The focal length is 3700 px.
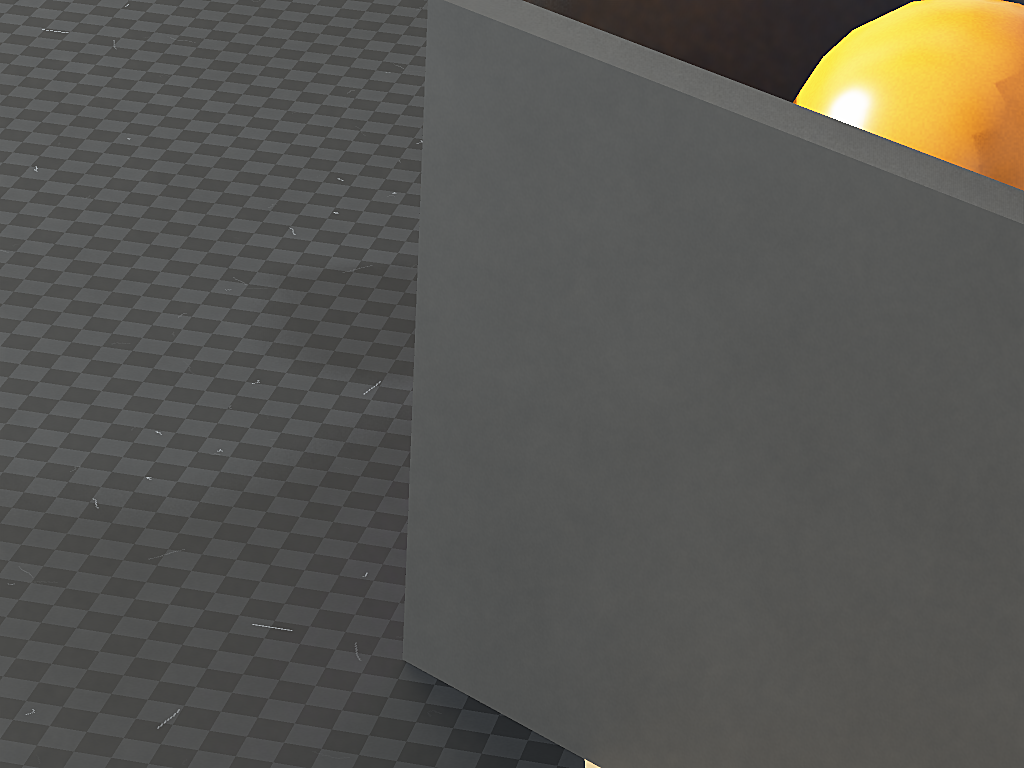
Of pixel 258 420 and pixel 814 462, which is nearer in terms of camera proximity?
pixel 814 462

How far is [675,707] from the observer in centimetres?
82.9

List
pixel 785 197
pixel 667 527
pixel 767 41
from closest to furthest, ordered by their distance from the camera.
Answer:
1. pixel 785 197
2. pixel 667 527
3. pixel 767 41

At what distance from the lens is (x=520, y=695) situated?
0.866m

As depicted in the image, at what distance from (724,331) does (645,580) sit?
70mm

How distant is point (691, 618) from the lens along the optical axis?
817mm

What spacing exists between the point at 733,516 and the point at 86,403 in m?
0.269

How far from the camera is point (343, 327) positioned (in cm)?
106.2

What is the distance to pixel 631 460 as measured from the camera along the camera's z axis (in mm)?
816

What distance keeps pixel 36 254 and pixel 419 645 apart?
0.859 ft

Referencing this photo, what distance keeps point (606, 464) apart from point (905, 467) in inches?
3.43

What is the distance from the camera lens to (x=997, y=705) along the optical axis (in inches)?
29.90

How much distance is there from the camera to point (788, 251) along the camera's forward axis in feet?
2.508

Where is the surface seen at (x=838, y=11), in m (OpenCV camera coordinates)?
(0.080, -0.091, 0.909)

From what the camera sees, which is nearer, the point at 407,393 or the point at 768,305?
the point at 768,305

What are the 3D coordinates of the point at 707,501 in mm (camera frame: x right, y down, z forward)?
(42, 25, 803)

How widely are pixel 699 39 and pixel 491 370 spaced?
98 millimetres

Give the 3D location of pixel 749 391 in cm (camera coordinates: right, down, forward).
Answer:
(5.0, 0.2, 78.4)

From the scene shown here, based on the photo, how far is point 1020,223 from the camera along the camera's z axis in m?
0.719

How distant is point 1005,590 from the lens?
0.749 metres

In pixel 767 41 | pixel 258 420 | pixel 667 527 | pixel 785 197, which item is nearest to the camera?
pixel 785 197

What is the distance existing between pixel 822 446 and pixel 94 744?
193mm
